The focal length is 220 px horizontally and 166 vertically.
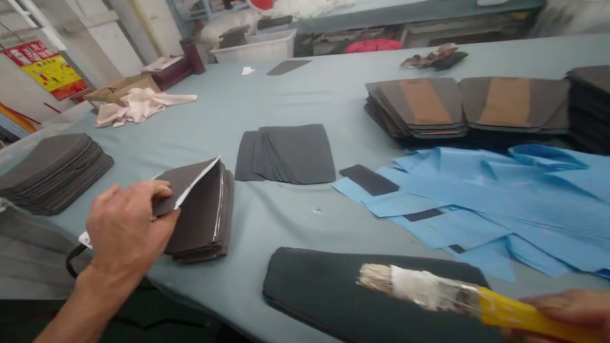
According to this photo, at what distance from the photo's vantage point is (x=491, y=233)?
363 mm

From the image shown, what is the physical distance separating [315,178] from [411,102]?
28.0 centimetres

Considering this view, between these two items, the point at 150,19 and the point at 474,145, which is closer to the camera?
the point at 474,145

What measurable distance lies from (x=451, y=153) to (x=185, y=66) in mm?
1185

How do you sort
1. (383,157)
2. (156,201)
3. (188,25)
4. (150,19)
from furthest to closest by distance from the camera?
1. (188,25)
2. (150,19)
3. (383,157)
4. (156,201)

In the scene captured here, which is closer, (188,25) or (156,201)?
(156,201)

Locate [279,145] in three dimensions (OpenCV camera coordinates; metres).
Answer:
(-0.062, -0.078, 0.507)

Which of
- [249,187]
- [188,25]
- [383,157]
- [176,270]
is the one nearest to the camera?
[176,270]

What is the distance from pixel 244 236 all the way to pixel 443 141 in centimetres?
39.3

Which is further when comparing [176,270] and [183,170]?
[183,170]

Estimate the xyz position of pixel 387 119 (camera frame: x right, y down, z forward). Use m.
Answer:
(0.156, -0.140, 0.516)

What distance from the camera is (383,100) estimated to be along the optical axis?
54.1 centimetres

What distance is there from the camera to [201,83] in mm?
902

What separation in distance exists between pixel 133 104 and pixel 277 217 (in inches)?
31.44

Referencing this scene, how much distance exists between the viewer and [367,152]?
500mm

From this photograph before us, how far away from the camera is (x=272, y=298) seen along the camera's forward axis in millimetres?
267

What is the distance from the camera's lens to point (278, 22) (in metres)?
2.004

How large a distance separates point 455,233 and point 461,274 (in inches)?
2.84

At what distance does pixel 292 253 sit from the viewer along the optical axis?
314 millimetres

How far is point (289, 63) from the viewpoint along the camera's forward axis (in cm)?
99.9

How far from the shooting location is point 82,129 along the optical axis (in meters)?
0.667

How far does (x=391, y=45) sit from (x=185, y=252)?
2250 millimetres

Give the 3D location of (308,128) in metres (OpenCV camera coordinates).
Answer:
(0.003, -0.140, 0.567)
